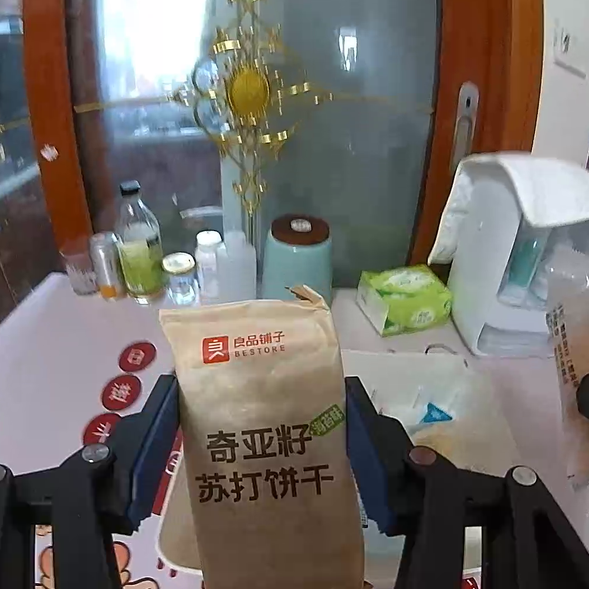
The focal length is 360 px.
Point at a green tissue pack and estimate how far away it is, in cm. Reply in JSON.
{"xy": [403, 298], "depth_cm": 50.0}
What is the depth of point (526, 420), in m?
0.367
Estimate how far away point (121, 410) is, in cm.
41.4
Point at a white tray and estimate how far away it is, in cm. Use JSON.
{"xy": [175, 536], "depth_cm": 22.7}
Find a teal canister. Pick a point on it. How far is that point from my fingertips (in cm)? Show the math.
Where the fingertips would meet: pixel (253, 387), depth ≈ 13.1 cm
Teal canister: pixel (298, 260), depth ≈ 50.8 cm
Forward = object depth - fingertip depth = 50.8 - 13.1 = 37.7 cm
Right of the fingertips ≈ 6.3 cm
Down from the fingertips ≈ -8.2 cm
Straight-line distance = sqrt(forward^2 + right^2 + down^2) = sqrt(37.7^2 + 6.3^2 + (-8.2)^2) = 39.1 cm
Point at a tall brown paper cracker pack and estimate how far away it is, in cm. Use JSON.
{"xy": [263, 425], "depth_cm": 10.3}
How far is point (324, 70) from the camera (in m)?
0.461
